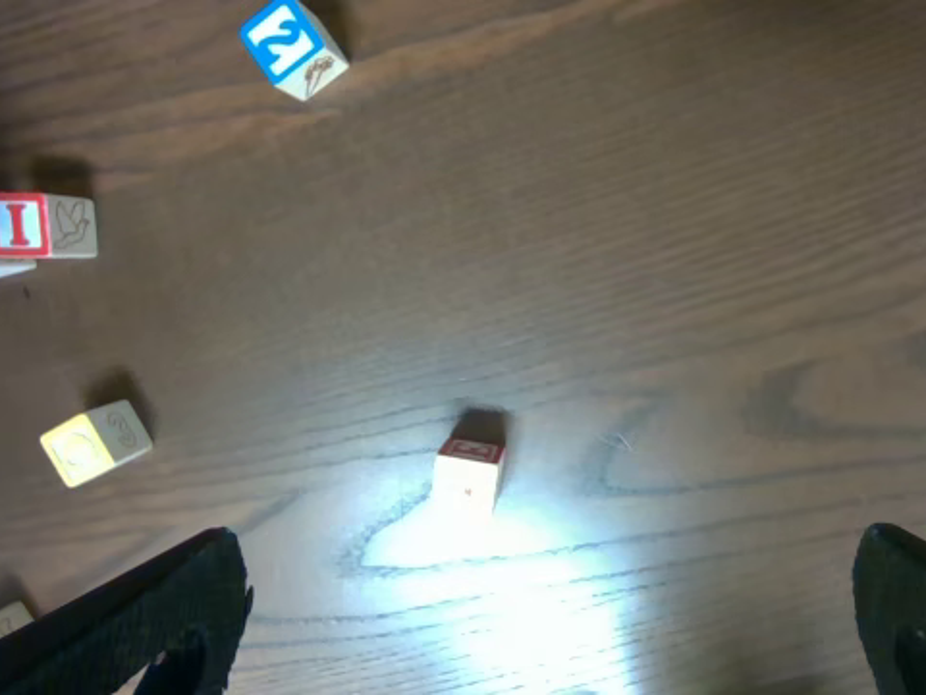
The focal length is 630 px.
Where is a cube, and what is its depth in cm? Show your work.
Location: (41, 228)
Edge pixels: (43, 194), (43, 257)
Apparent size = 257 − 194 = 63 px
Physical size ≈ 3.0 cm
Distance = focal length × physical size ÷ apparent size = 630 × 3.0 ÷ 63 = 30.0 cm
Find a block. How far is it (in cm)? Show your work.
Location: (97, 441)
Edge pixels: (83, 413), (109, 469)
Apparent size = √((109 − 83)² + (469 − 413)²) = 62 px
Physical size ≈ 3.0 cm
Distance = focal length × physical size ÷ apparent size = 630 × 3.0 ÷ 62 = 30.5 cm
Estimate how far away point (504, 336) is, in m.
0.315
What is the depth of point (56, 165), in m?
0.319
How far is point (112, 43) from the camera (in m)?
0.308
